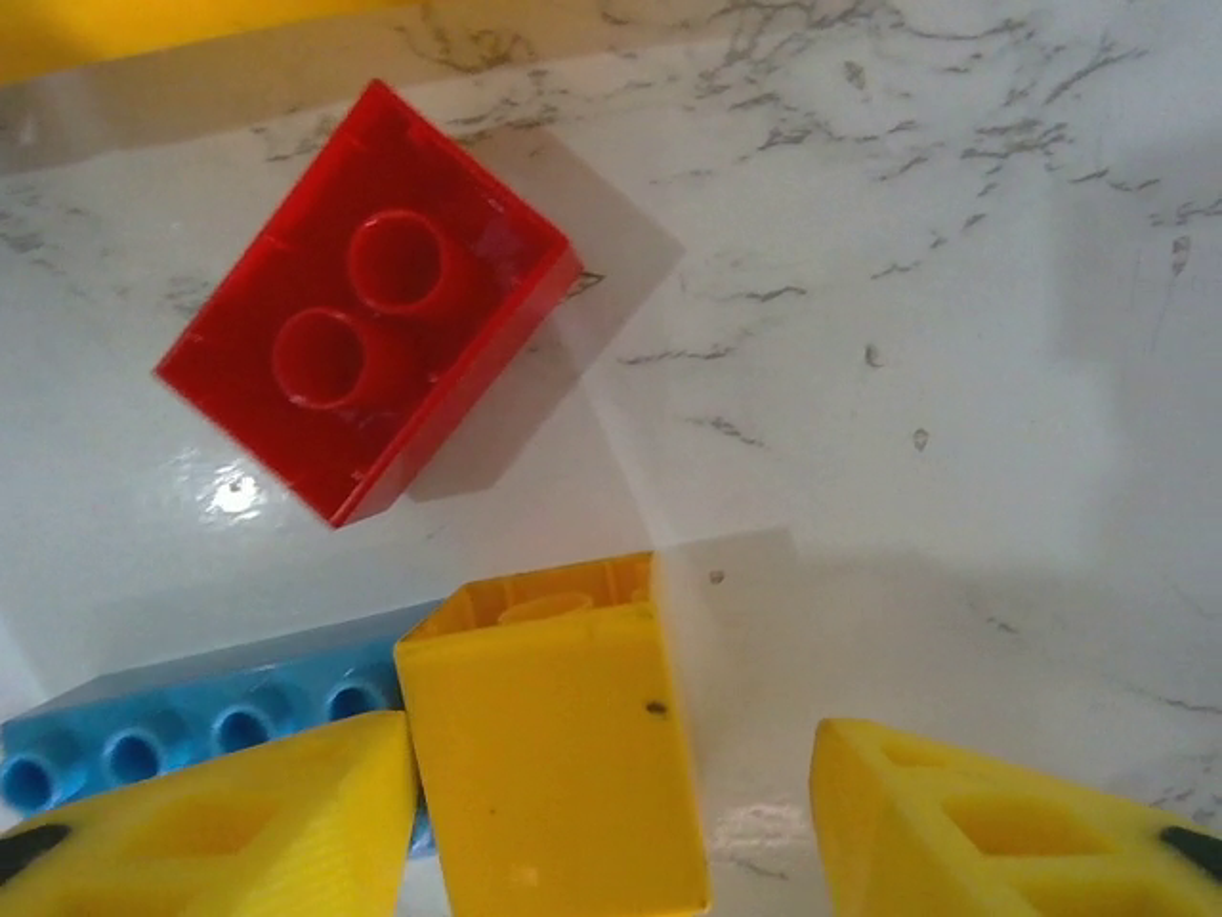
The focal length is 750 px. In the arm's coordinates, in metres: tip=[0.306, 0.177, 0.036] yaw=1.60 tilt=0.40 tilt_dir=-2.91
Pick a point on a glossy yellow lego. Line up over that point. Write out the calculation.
Glossy yellow lego: at (537, 677)
Spot straight below the gripper: (615, 754)
Offset right in the picture ~ -0.009 m
Offset up in the picture ~ 0.011 m
Picture right, in the arm's axes = (cos(yaw), sin(yaw)) = (cos(1.60), sin(1.60)) = (-0.029, 1.000)
Picture up, in the arm's axes = (-sin(yaw), cos(yaw)) = (-1.000, -0.029)
Move = offset right * picture right + offset up * picture up = -0.009 * (-0.029, 1.000) + 0.011 * (-1.000, -0.029) = (-0.011, -0.009) m
Goal = tip + move = (0.306, 0.177) + (-0.011, -0.009) = (0.295, 0.168) m
Length of the move = sqrt((-0.011)**2 + (-0.009)**2) = 0.014 m
Lined up before moving (within 0.02 m)? 0.014 < 0.02, so yes
